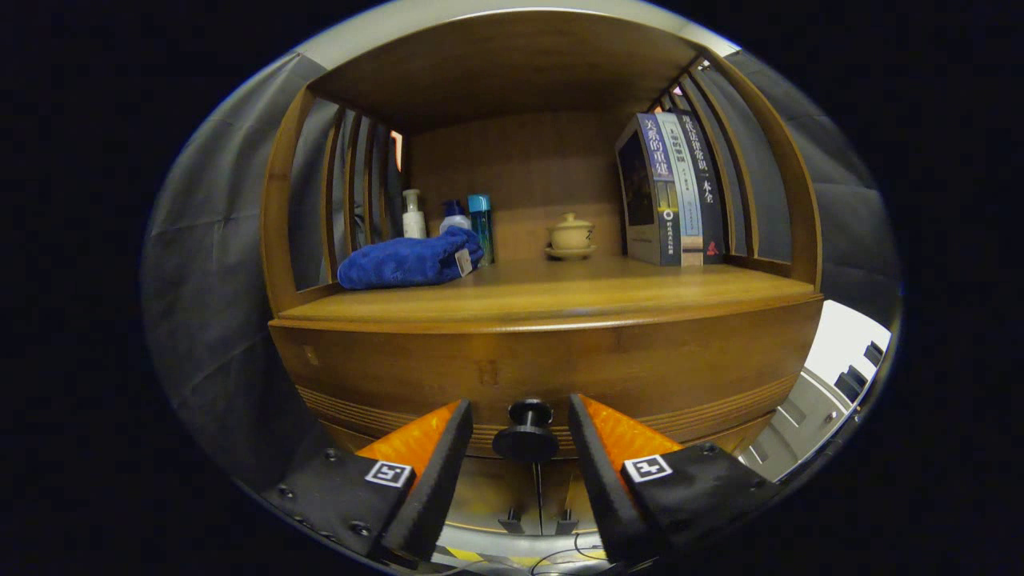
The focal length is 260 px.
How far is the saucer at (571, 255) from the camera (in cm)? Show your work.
True span ≈ 7.6 cm
Edges: (547, 253), (592, 252)
Span in pixels = √((592 − 547)² + (253 − 252)²) = 45 px
Distance from the camera = focal length × true span ÷ span in pixels = 260 × 7.6 ÷ 45 = 43.9 cm
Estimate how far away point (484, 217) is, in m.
0.455
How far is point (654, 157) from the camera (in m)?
0.258
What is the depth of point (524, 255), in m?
0.533
